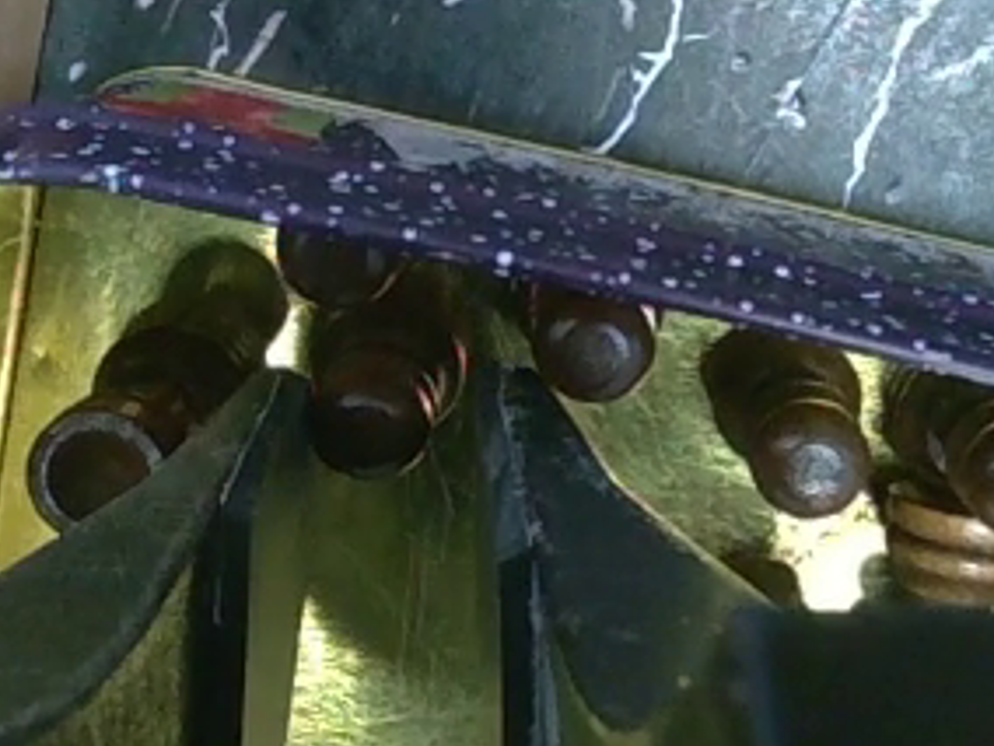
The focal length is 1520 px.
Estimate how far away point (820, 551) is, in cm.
16.6
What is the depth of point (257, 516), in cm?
12.3
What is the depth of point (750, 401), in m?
0.147
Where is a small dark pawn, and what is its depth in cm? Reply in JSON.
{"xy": [610, 362], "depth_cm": 13.6}
